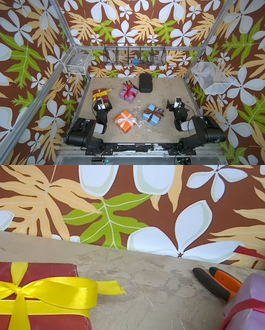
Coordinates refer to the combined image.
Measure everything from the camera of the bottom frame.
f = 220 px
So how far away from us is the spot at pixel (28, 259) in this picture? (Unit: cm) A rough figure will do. 39 centimetres
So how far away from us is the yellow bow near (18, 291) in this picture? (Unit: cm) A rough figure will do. 19 centimetres
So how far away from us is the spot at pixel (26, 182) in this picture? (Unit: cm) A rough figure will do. 46 centimetres
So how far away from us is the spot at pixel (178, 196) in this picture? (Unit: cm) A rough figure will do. 51 centimetres
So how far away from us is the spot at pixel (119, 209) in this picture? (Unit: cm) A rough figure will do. 51 centimetres
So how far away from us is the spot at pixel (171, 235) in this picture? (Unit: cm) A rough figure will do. 54 centimetres
